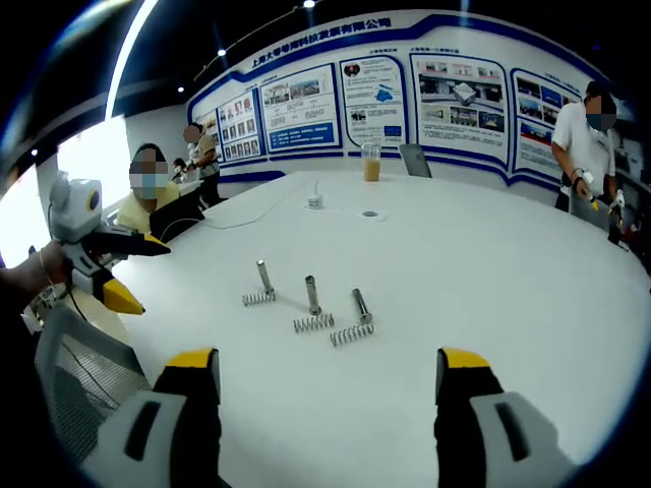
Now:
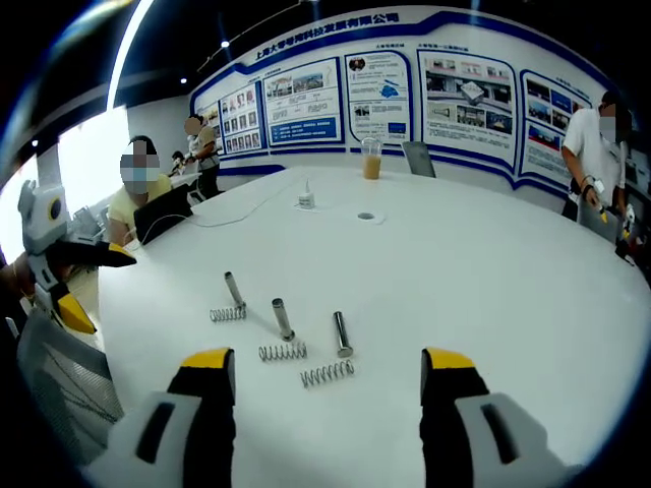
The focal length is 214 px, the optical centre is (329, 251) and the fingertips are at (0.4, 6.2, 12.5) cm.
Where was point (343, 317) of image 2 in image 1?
[361, 293]
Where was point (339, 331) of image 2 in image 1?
[359, 305]
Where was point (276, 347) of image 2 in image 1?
[307, 319]
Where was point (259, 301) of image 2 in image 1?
[286, 286]
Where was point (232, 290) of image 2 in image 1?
[263, 276]
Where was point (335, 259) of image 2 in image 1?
[347, 250]
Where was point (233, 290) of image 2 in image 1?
[264, 276]
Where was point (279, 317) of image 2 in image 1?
[309, 294]
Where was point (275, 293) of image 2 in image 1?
[303, 274]
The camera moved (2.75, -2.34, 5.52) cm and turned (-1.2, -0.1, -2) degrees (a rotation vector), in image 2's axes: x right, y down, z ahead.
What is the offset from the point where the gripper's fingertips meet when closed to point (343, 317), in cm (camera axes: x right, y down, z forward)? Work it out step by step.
Same point in image 1: (361, 293)
Lens distortion: small
Corrected for the turn = (361, 293) rotated by (1.2, 0.1, 2) degrees = (360, 289)
Disparity in y = 289 - 317 = -28 px
Pixels from centre = 289 - 251 = 38 px
Depth = (focal length * move down - pixels from centre * move ahead) / disparity = (214 * (-2.34) - 38 * 5.52) / (-28) = (-500.76 - 209.76) / (-28) = -710.52 / (-28) = 25.4 cm
Right of the camera ≈ 1.8 cm
Down from the camera ≈ 8.1 cm
From the fingertips = (right, down, depth) - fingertips = (1.8, 8.1, 25.4) - (0.4, 6.2, 12.5) = (1.4, 1.9, 12.9) cm
Between the fingers? no
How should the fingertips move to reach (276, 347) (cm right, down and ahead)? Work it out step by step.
Same point in image 1: (307, 319)
Lens distortion: too large to triangulate
Depth by eye ≈ 21.1 cm
Right of the camera ≈ -5.7 cm
Down from the camera ≈ 10.4 cm
From the fingertips = (right, down, depth) - fingertips = (-5.7, 10.4, 21.1) - (0.4, 6.2, 12.5) = (-6.1, 4.2, 8.6) cm
Between the fingers? no
